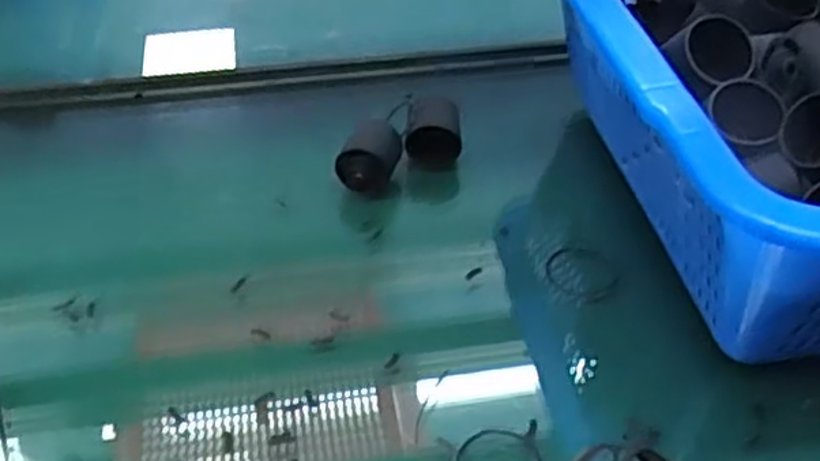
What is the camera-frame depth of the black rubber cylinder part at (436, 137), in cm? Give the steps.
Edge pixels: (433, 96), (433, 170)
Actual span across the view: about 4.2 cm
Span in the image = 170 - 96 = 74 px
Focal length: about 840 px
Distance from the camera = focal length * actual span / span in the image = 840 * 4.2 / 74 = 47.7 cm
